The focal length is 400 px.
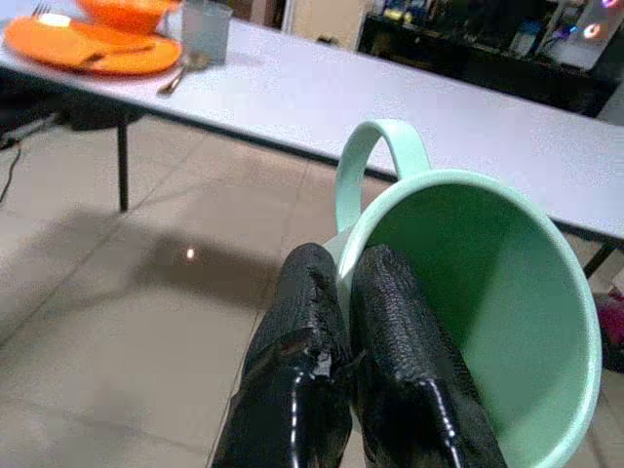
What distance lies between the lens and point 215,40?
24.32 inches

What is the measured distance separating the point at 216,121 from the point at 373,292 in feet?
1.411

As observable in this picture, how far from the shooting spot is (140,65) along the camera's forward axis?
21.14 inches

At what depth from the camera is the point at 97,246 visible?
44.74 inches

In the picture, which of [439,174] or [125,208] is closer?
[439,174]

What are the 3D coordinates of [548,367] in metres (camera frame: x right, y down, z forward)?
(0.063, 0.037, 0.106)

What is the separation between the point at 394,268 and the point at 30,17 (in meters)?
0.718

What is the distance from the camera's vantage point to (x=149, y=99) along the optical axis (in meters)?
0.473

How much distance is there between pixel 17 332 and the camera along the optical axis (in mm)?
891

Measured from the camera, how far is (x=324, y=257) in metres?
0.087

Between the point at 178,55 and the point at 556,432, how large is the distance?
2.065 feet

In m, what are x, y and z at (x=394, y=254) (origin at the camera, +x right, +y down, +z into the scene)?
(0.017, 0.005, 0.081)

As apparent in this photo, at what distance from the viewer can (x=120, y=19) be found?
23.70 inches

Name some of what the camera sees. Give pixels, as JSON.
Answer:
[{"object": "mint-green mug", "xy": [459, 303]}]

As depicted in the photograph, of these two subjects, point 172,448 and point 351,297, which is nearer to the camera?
point 351,297

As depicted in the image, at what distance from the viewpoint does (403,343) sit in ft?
0.201

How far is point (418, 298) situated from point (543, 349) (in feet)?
0.204

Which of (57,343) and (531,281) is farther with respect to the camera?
(57,343)
